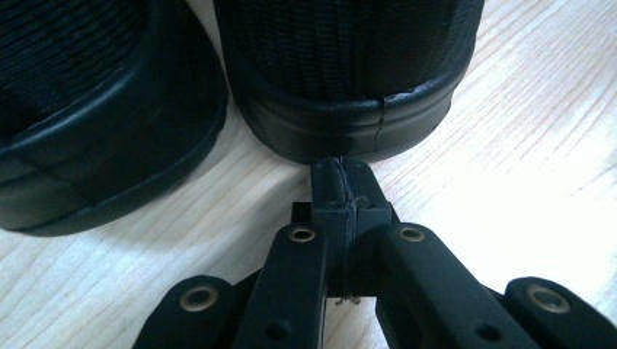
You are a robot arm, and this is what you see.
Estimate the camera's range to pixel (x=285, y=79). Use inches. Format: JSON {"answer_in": 3.4}
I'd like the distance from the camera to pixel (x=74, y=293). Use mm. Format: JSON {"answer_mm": 110}
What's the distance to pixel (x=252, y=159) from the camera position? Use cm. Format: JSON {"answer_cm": 12.2}
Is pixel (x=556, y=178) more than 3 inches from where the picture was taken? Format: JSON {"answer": true}
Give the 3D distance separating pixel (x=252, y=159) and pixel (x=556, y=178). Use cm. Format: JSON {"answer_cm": 11.5}
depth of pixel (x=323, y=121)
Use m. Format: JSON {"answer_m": 0.093}
